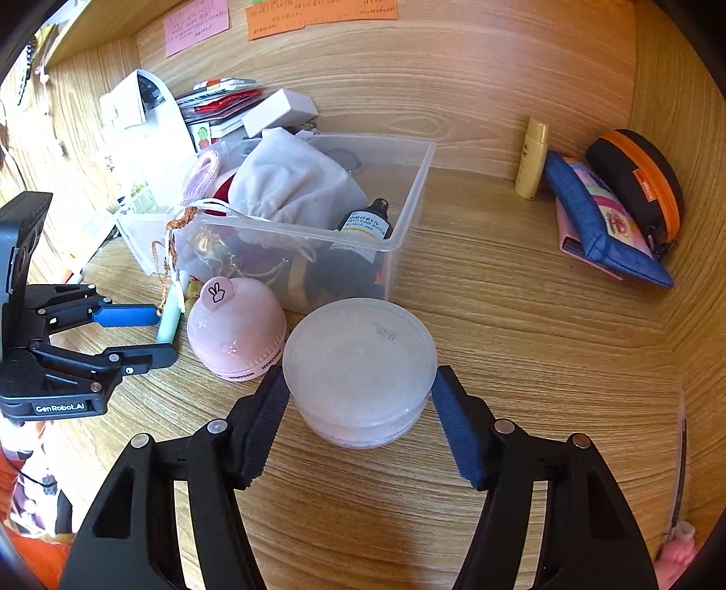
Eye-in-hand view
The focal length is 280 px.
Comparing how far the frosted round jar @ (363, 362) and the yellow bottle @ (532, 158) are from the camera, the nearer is the frosted round jar.
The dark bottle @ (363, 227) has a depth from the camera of 17.6 centimeters.
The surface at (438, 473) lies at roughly 11.5 centimeters from the camera.
